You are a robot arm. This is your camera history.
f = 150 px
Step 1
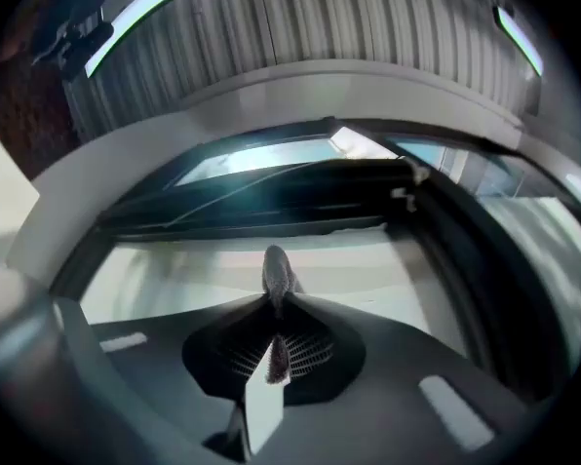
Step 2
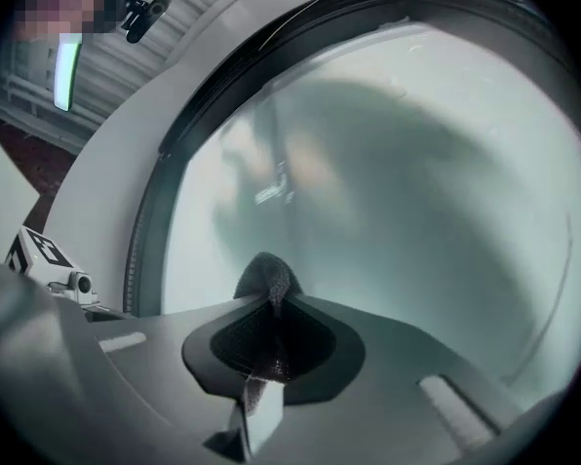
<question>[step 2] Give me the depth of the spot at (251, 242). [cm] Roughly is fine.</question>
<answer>15</answer>
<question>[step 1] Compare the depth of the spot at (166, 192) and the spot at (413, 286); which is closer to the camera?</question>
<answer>spot at (413, 286)</answer>
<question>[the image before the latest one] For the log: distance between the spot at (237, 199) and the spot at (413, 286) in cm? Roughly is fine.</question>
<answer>27</answer>
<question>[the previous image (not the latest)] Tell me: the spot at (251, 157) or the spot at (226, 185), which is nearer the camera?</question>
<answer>spot at (226, 185)</answer>
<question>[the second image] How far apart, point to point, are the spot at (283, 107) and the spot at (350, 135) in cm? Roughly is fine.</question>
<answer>15</answer>
